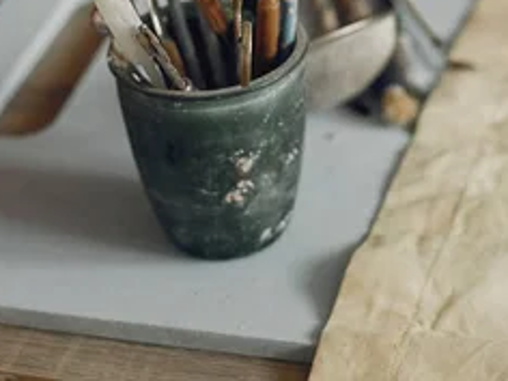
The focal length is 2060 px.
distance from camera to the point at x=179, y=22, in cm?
Approximately 105.4 cm

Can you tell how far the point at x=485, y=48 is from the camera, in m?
Approximately 1.200 m

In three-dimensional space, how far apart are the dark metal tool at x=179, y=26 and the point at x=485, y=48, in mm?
Approximately 225 mm

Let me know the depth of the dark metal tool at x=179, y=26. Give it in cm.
Approximately 105.3 cm

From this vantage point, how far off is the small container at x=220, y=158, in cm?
Approximately 102.4 cm

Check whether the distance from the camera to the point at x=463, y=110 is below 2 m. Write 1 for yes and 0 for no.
1

